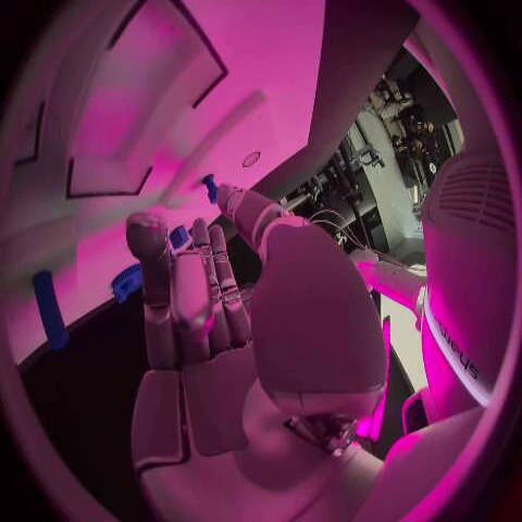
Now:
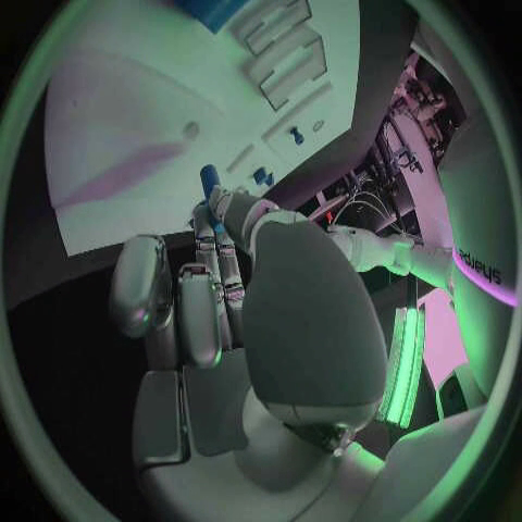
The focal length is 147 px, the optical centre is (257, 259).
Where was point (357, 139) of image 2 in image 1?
[315, 151]
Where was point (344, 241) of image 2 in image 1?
hidden
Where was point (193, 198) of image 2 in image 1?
[104, 280]
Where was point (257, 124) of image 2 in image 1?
[137, 197]
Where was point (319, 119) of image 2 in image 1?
[250, 148]
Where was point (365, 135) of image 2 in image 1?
[327, 145]
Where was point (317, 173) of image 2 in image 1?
[267, 193]
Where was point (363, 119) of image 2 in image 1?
[325, 130]
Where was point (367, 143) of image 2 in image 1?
[328, 152]
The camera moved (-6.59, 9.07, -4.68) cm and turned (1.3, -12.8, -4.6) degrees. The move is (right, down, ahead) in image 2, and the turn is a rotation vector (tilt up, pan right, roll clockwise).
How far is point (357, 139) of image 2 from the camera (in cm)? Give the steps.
Same point in image 1: (315, 151)
Lens distortion: too large to triangulate
Estimated depth ≈ 30.4 cm
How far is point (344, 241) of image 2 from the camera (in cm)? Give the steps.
Same point in image 1: hidden, so can't triangulate
Estimated depth ≈ 37.8 cm
